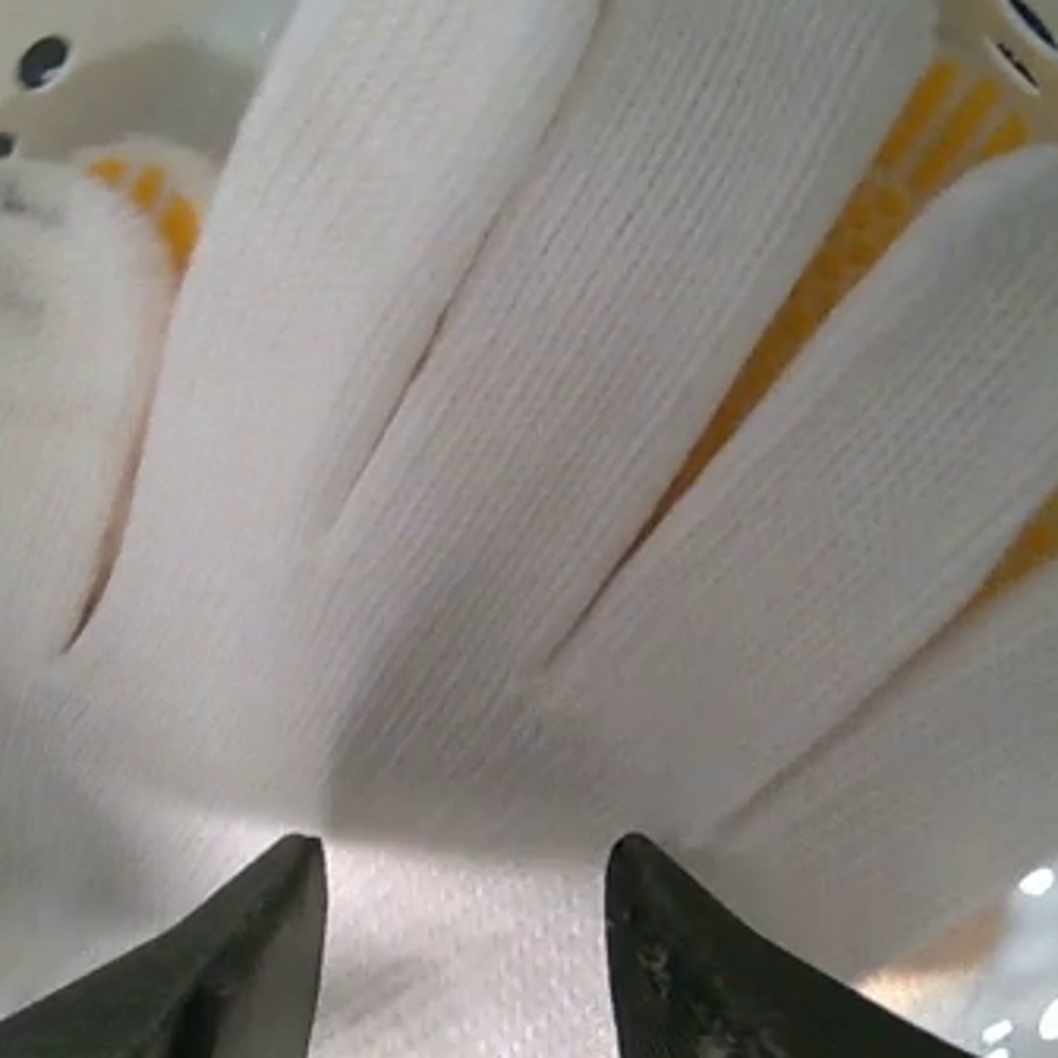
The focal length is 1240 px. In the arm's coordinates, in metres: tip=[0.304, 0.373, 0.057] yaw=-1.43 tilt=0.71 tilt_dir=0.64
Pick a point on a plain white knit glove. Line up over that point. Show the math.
Plain white knit glove: pixel (536, 174)
Going straight down, the gripper lands at: (467, 861)
Gap right in the image ≈ 0.013 m
Gap up in the image ≈ 0.075 m
Image right, in the arm's axes = (cos(yaw), sin(yaw)) = (cos(-1.43), sin(-1.43)) = (0.140, -0.990)
Image up, in the arm's axes = (-sin(yaw), cos(yaw)) = (0.990, 0.140)
Move = gap right × image right + gap up × image up = 0.013 × (0.140, -0.990) + 0.075 × (0.990, 0.140) = (0.076, -0.002) m
Goal = tip + move = (0.304, 0.373) + (0.076, -0.002) = (0.380, 0.371) m
Distance to move = √(0.076² + (-0.002)²) = 0.076 m
Lined up before the move (within 0.02 m)? 0.076 ≥ 0.02, so no
